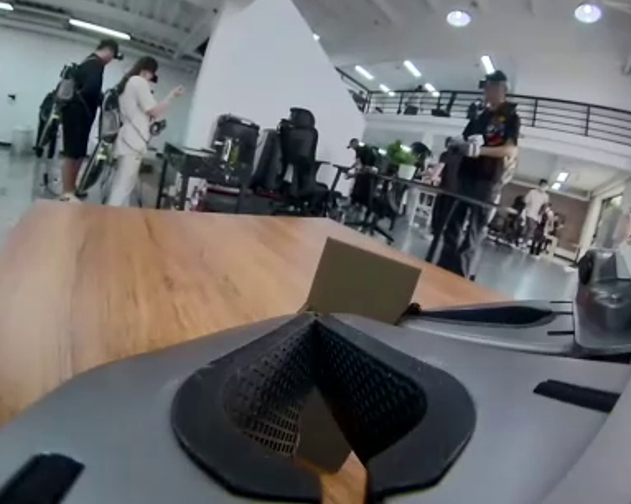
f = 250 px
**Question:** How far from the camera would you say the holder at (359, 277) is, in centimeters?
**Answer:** 19.9 cm

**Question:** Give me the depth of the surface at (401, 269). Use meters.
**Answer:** 0.189 m

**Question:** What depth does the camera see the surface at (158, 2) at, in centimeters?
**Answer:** 202.0 cm

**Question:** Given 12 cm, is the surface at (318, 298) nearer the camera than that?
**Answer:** no

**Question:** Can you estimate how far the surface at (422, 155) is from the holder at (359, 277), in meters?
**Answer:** 2.558 m

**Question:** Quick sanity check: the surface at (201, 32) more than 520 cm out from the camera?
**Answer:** no

